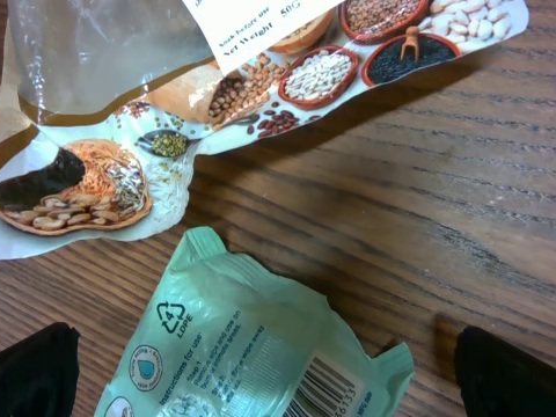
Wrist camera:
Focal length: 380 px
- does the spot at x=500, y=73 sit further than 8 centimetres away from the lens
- Yes
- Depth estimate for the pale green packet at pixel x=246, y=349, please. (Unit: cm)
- 10 centimetres.
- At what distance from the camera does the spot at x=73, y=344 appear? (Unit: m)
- 0.09 metres or so.
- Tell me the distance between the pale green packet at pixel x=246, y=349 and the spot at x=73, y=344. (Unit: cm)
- Just about 4 centimetres.
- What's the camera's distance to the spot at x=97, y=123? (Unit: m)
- That's 0.10 metres.
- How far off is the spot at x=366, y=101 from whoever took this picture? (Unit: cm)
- Roughly 12 centimetres from the viewpoint.
